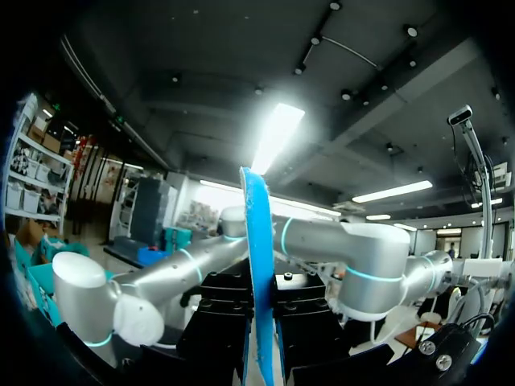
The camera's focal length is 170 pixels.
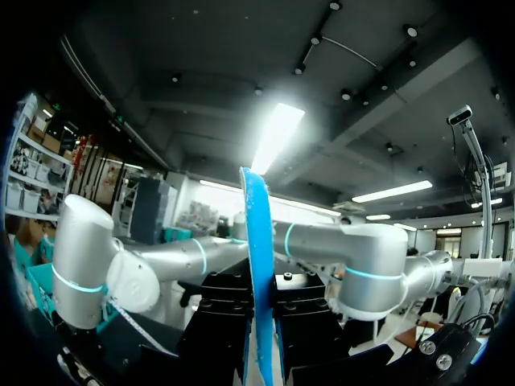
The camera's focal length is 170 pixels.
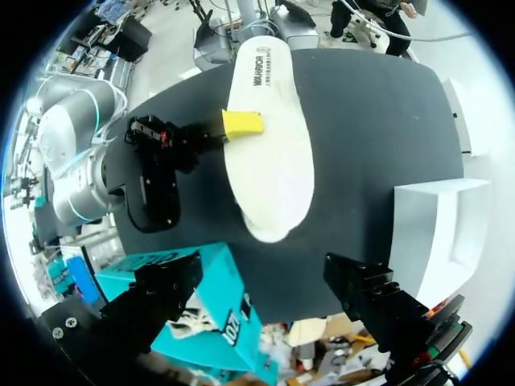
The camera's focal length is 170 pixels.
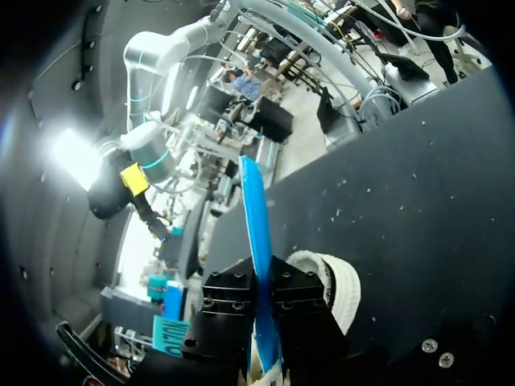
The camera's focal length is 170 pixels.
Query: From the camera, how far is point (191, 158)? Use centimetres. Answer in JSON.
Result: {"answer_cm": 368}
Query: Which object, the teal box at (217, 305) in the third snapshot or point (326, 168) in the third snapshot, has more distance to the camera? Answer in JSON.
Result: {"answer": "point (326, 168) in the third snapshot"}
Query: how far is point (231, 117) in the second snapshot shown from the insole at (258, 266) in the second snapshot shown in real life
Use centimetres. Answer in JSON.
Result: {"answer_cm": 294}
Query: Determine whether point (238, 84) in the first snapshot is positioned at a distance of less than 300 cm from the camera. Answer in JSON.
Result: {"answer": true}
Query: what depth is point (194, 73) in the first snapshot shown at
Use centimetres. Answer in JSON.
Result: {"answer_cm": 190}
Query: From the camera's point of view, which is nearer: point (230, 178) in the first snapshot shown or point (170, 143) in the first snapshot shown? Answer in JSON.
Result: {"answer": "point (170, 143) in the first snapshot shown"}
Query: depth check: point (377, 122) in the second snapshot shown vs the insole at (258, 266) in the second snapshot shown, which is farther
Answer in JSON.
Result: {"answer": "point (377, 122) in the second snapshot shown"}
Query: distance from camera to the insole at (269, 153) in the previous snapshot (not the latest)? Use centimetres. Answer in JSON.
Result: {"answer_cm": 15}
